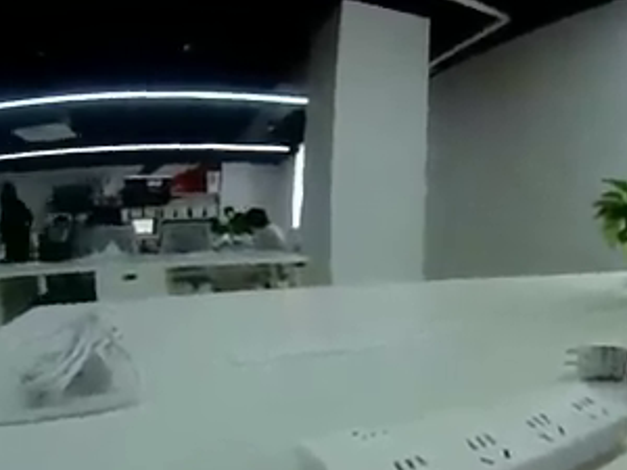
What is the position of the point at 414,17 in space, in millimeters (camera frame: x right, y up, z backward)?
(669, 1675, -3049)

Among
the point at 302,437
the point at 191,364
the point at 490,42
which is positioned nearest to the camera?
the point at 302,437

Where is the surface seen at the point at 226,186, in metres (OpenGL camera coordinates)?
(-1.038, 0.568, -5.172)

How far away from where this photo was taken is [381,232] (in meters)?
2.846

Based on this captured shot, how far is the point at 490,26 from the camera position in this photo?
303.6 centimetres

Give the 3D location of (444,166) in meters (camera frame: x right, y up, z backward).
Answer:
(1.147, 0.632, -3.832)

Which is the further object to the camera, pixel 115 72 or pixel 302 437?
pixel 115 72

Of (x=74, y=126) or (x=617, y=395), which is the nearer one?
(x=617, y=395)

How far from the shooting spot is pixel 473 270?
11.069 feet

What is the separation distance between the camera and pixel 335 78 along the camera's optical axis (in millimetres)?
2854

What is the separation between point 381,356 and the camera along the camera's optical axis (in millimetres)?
484

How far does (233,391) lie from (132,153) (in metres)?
5.272

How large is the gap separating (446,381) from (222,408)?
20.7 centimetres

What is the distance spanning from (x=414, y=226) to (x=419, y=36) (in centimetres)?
145.9

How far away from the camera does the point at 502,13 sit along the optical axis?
285.2 centimetres

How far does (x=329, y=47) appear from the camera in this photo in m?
3.005

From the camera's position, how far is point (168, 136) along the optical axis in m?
5.263

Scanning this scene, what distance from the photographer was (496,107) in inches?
125.65

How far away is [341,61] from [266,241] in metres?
1.309

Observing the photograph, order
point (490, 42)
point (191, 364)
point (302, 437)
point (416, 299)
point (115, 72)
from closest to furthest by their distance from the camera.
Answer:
point (302, 437), point (191, 364), point (416, 299), point (490, 42), point (115, 72)

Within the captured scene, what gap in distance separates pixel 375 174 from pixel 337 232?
46.6 cm

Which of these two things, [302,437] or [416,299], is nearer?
[302,437]

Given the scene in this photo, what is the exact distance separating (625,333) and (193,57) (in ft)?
14.945
